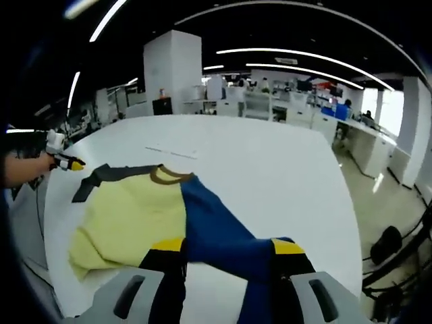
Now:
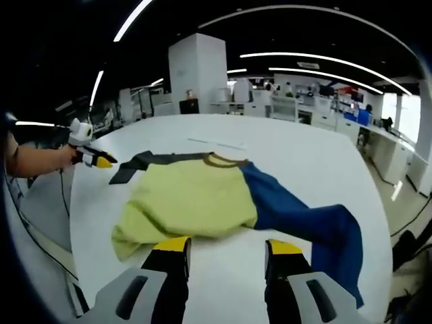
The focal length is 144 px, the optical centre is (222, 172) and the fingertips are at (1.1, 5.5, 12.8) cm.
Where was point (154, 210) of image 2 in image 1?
[95, 238]
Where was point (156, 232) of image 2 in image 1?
[99, 259]
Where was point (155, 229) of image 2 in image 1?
[98, 256]
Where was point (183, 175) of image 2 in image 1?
[128, 194]
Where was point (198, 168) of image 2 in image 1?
[143, 185]
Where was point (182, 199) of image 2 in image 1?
[120, 224]
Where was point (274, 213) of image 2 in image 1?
[203, 244]
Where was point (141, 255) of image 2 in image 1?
[93, 279]
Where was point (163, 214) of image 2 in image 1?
[103, 242]
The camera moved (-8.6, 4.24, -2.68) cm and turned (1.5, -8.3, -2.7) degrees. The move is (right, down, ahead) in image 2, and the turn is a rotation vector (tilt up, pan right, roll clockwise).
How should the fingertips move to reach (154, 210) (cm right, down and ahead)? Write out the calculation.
Same point in image 1: (95, 238)
Lens distortion: too large to triangulate
Depth ≈ 20.2 cm
Right of the camera ≈ -10.6 cm
Down from the camera ≈ 6.0 cm
From the fingertips = (right, down, depth) - fingertips = (-10.6, 6.0, 20.2) - (1.1, 5.5, 12.8) = (-11.7, 0.5, 7.4) cm
Between the fingers? no
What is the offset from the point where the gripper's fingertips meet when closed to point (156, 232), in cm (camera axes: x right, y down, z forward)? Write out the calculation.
Same point in image 1: (99, 259)
Lens distortion: too large to triangulate
Depth ≈ 18.6 cm
Right of the camera ≈ -9.8 cm
Down from the camera ≈ 9.0 cm
From the fingertips = (right, down, depth) - fingertips = (-9.8, 9.0, 18.6) - (1.1, 5.5, 12.8) = (-10.9, 3.5, 5.8) cm
Between the fingers? no
